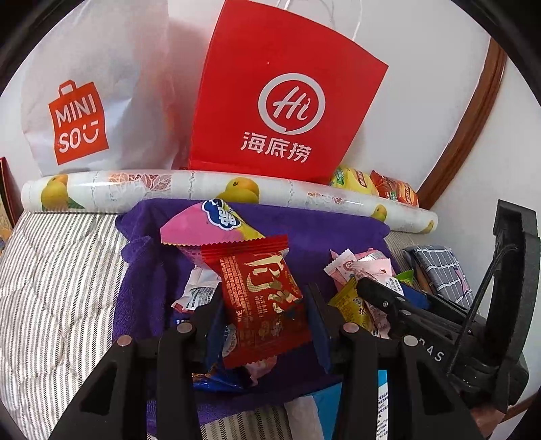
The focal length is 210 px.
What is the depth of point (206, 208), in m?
0.162
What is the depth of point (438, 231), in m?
0.523
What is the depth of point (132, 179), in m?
0.189
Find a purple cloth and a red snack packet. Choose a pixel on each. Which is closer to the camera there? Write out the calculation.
Purple cloth: pixel (155, 280), depth ≈ 15.4 cm
Red snack packet: pixel (262, 293), depth ≈ 9.9 cm
Compare the depths: 9.9 < 15.4
Answer: red snack packet
